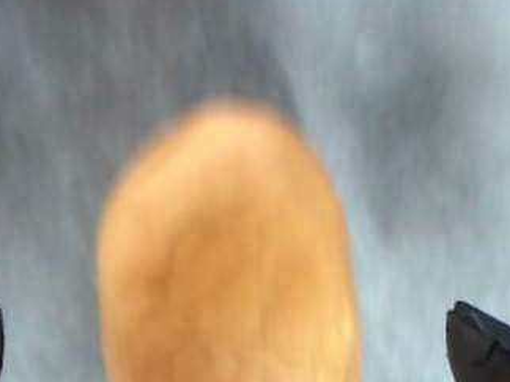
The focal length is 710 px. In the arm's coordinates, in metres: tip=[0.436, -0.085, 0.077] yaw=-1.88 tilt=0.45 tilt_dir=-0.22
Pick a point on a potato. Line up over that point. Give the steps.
Potato: pixel (232, 321)
Going straight down, the gripper lands at: (227, 328)
Error right in the image ~ 0.002 m
Error up in the image ~ 0.002 m
Image right, in the arm's axes = (cos(yaw), sin(yaw)) = (cos(-1.88), sin(-1.88)) = (-0.304, -0.953)
Image up, in the arm's axes = (-sin(yaw), cos(yaw)) = (0.953, -0.304)
Move = error right * image right + error up * image up = 0.002 * (-0.304, -0.953) + 0.002 * (0.953, -0.304) = (0.001, -0.003) m
New position = tip + move = (0.436, -0.085) + (0.001, -0.003) = (0.437, -0.088) m
Distance to move = sqrt(0.001**2 + (-0.003)**2) = 0.003 m
Lined up before moving (within 0.02 m)? 0.003 < 0.02, so yes
